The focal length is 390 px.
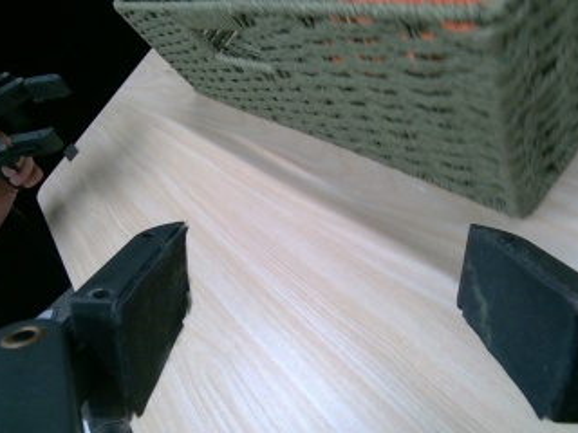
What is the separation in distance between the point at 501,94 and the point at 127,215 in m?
0.372

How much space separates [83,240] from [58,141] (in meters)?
0.114

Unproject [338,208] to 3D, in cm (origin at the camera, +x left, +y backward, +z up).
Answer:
(-3.3, -26.0, 0.5)

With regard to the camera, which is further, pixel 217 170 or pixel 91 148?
pixel 91 148

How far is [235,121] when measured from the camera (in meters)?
0.380

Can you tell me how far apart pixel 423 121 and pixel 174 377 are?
9.01 inches

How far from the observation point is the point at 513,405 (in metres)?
0.162

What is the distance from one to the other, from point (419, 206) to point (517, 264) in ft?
0.509

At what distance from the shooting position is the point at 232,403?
23.6 centimetres

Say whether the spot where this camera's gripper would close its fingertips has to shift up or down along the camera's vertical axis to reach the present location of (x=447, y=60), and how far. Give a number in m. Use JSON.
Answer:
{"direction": "up", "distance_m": 0.060}

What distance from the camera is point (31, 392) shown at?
5.1cm

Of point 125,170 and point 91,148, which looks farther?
point 91,148

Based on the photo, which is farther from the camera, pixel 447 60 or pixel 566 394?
pixel 447 60

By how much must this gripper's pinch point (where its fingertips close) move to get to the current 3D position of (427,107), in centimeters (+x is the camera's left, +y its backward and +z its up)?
(-5.1, -5.5, 5.3)

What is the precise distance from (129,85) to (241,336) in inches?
19.48

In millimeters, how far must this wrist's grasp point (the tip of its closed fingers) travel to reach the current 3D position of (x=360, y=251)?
130

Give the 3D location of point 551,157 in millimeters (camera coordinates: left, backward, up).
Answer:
(-120, -180, 27)

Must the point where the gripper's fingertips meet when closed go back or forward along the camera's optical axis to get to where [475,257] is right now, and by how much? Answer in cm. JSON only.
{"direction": "back", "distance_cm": 2.1}

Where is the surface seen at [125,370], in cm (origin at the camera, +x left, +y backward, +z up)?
(2.8, -6.7, -2.6)

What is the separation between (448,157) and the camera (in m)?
0.191

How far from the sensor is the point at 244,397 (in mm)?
234

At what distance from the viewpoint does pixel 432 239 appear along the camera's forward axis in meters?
0.215

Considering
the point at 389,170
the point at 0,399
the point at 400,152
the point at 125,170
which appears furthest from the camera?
the point at 125,170

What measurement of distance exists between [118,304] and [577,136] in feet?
0.698

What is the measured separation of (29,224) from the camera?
1.888 ft

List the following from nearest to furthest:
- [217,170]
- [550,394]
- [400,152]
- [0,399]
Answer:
1. [0,399]
2. [550,394]
3. [400,152]
4. [217,170]

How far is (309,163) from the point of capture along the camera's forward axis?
296mm
